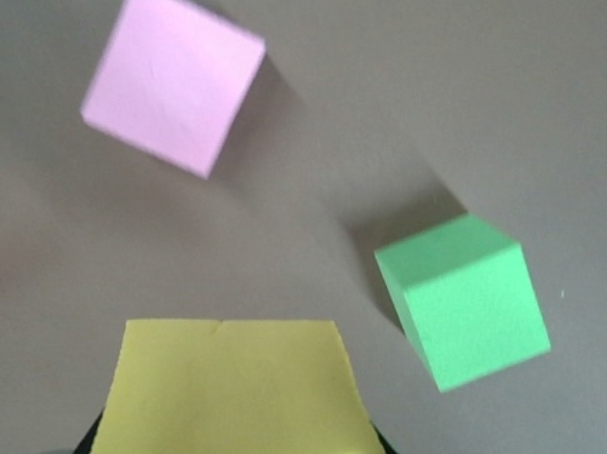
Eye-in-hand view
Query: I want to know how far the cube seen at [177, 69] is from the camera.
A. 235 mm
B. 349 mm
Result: A
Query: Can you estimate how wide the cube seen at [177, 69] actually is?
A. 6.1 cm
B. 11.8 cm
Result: A
